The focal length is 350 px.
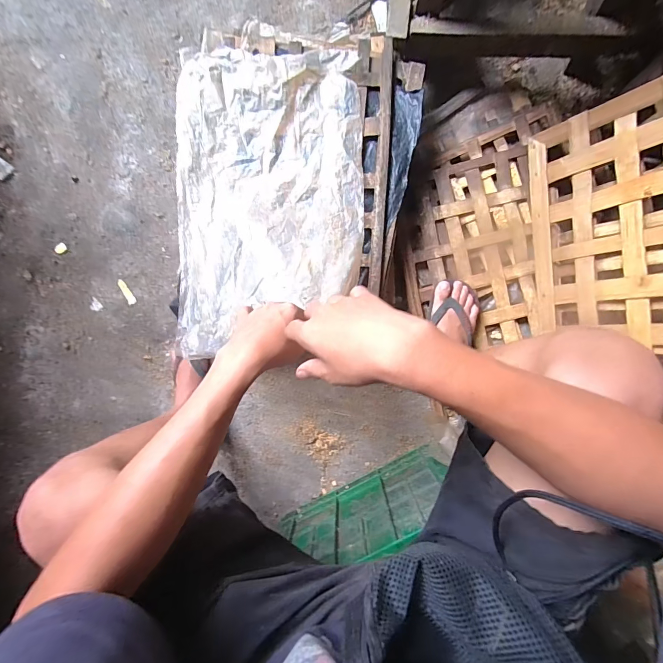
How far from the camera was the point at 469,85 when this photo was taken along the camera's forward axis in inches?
28.00

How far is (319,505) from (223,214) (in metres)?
0.606

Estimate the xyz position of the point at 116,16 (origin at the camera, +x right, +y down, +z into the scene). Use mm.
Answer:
(-431, -631, 696)

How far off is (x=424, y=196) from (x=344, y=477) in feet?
2.020

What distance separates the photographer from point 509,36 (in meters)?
0.621

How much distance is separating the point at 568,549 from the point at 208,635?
1.085ft

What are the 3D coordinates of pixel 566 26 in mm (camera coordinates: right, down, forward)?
(399, -518, 590)

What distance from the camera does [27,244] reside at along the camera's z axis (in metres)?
0.716

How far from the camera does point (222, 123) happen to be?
2.018 ft

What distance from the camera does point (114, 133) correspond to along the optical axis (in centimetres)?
70.5

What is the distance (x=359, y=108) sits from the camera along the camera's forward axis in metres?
0.610

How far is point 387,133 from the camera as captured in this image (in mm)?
606

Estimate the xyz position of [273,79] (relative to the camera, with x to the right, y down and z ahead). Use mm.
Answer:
(-99, -430, 595)

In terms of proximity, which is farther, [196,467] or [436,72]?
[436,72]

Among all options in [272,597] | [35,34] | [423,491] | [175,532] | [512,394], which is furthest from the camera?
[35,34]

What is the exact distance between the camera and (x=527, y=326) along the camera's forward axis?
705mm

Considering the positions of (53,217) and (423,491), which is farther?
(53,217)

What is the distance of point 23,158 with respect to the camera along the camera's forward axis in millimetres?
694

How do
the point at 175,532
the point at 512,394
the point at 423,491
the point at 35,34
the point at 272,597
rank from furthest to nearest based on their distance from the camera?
1. the point at 35,34
2. the point at 423,491
3. the point at 272,597
4. the point at 175,532
5. the point at 512,394

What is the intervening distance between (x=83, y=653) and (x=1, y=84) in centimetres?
95.8

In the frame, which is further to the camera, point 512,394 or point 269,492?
point 269,492

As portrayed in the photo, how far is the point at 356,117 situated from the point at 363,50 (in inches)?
4.39

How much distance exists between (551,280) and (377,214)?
353mm
